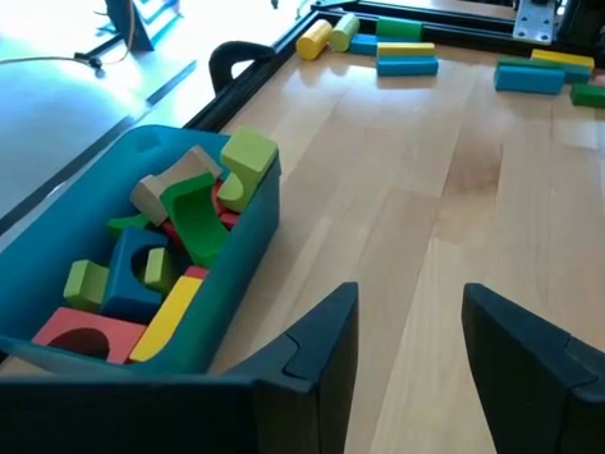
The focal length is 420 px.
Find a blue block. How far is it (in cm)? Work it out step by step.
Location: (517, 78)
Edge pixels: (495, 77), (563, 82)
Apparent size = √((563 − 495)² + (82 − 77)²) = 68 px
Real size ≈ 7.8 cm
Depth = focal length × real size / apparent size = 420 × 7.8 / 68 = 48.2 cm
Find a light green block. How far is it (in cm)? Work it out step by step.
Location: (250, 148)
Edge pixels: (221, 199), (260, 133)
Apparent size = √((260 − 221)² + (199 − 133)²) = 77 px
Real size ≈ 5.4 cm
Depth = focal length × real size / apparent size = 420 × 5.4 / 77 = 29.5 cm
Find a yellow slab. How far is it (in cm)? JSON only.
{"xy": [542, 55], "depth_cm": 52.9}
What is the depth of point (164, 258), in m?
0.28
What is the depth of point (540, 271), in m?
0.32
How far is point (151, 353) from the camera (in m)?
0.23
